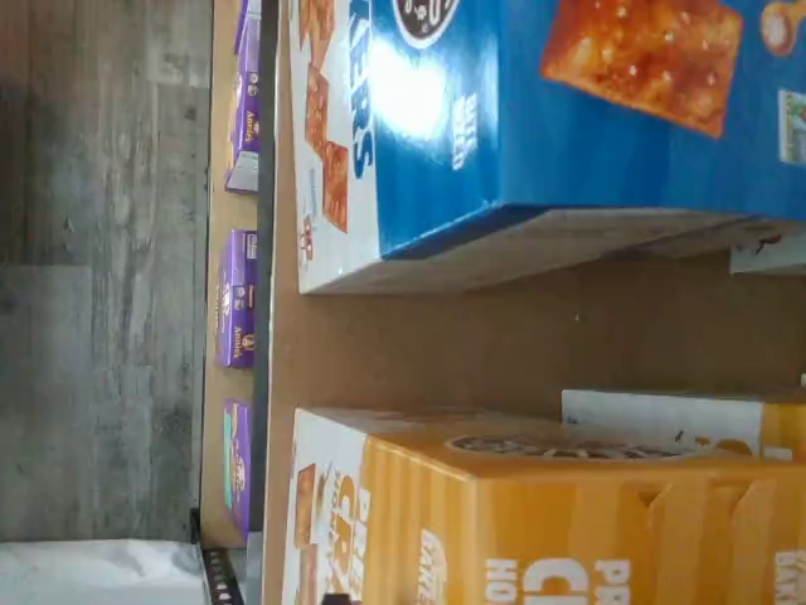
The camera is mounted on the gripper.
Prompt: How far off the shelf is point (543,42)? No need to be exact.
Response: 213 mm

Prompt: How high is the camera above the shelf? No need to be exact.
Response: 325 mm

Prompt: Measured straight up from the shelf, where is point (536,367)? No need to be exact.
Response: 0 mm

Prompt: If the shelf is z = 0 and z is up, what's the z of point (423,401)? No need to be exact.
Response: 0 mm

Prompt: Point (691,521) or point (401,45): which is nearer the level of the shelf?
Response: point (401,45)

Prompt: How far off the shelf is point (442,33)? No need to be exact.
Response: 181 mm

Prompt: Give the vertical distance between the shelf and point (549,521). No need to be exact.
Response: 215 mm

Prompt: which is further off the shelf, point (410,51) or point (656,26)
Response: point (656,26)

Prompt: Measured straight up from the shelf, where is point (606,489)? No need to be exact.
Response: 215 mm

